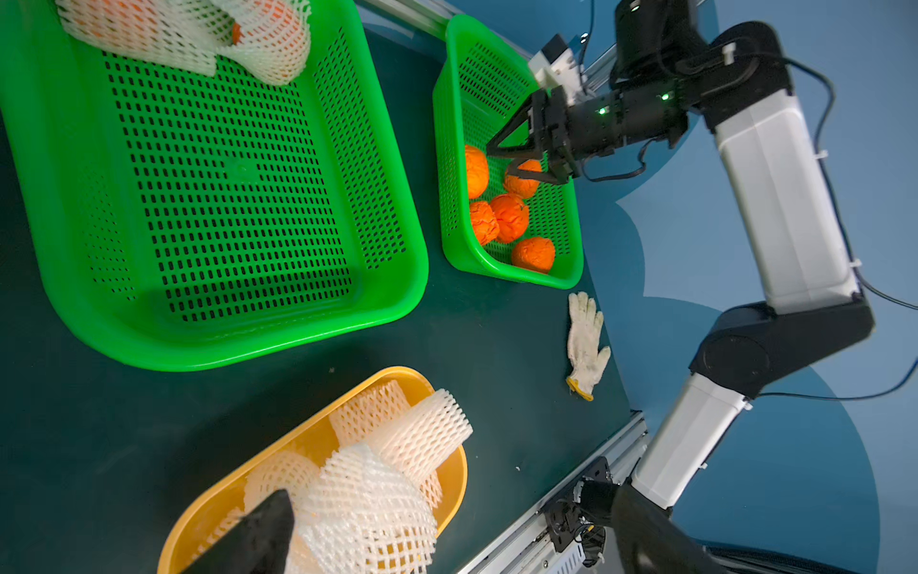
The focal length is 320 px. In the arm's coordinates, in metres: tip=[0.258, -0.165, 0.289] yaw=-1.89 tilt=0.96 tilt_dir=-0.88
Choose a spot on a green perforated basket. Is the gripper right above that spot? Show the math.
Green perforated basket: at (227, 237)
Spot straight below the gripper: (276, 439)
Gap right in the picture ≈ -0.069 m
Gap up in the picture ≈ 0.171 m
Picture right, in the arm's axes = (cos(yaw), sin(yaw)) = (cos(-1.89), sin(-1.89)) = (-0.314, -0.949)
Picture up, in the arm's axes = (-sin(yaw), cos(yaw)) = (0.949, -0.314)
Move = gap right × picture right + gap up × picture up = -0.069 × (-0.314, -0.949) + 0.171 × (0.949, -0.314) = (0.184, 0.012) m
Target = tip + move = (0.258, -0.165) + (0.184, 0.012) = (0.442, -0.153) m
Length of the move = √(0.184² + 0.012²) = 0.184 m
Lined up (within 0.02 m)? 0.184 ≥ 0.02, so no
